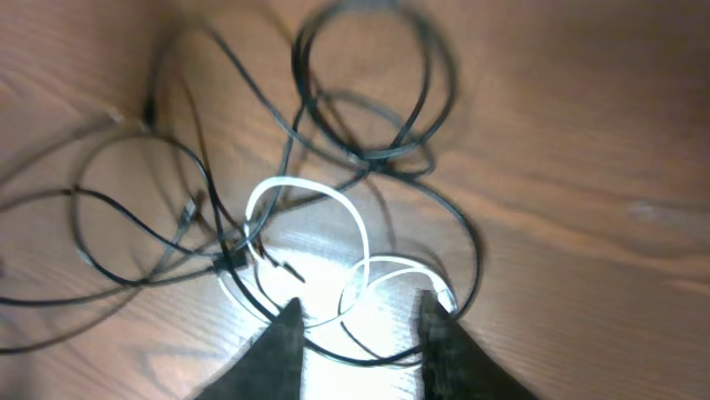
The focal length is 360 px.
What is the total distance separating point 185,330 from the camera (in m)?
0.342

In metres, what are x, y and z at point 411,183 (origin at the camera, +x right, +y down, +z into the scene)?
(0.048, -0.012, 0.290)

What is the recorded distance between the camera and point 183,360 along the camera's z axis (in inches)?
13.61

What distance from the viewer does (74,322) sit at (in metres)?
0.366

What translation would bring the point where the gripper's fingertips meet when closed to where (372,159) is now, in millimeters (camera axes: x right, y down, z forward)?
(17, -67, 199)

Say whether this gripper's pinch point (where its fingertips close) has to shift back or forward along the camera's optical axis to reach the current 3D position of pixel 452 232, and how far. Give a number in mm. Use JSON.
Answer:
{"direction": "forward", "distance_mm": 193}

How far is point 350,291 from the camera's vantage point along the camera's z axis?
1.011 feet

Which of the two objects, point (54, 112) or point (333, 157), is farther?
point (54, 112)

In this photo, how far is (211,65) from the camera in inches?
12.31

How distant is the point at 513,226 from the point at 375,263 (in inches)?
4.45

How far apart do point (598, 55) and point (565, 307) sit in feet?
0.621

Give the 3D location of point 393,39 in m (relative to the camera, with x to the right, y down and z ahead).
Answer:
(0.033, -0.125, 0.283)

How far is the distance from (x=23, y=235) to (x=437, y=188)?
0.417 metres

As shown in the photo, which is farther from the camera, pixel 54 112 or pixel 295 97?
pixel 54 112

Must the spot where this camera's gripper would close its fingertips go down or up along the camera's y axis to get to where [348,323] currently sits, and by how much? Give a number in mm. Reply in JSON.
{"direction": "down", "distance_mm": 73}

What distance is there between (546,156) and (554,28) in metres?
0.093

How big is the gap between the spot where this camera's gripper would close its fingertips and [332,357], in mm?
246

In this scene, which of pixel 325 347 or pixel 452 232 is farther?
pixel 325 347

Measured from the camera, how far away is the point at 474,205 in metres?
0.283

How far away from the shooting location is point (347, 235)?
11.98 inches

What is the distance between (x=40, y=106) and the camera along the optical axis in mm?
350

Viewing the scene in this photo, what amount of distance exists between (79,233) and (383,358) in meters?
0.318

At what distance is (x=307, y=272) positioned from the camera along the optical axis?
1.029ft

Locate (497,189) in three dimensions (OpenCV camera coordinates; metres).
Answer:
(0.113, -0.007, 0.279)

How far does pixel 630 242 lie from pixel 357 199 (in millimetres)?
208
